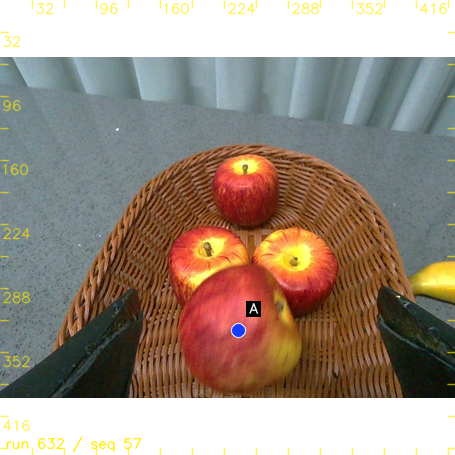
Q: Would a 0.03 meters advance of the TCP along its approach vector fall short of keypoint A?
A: No
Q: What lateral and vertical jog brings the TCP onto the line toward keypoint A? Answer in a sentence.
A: Relative to where the gripper currently aims, keypoint A lies 0.003 meters left and 0.039 meters down.
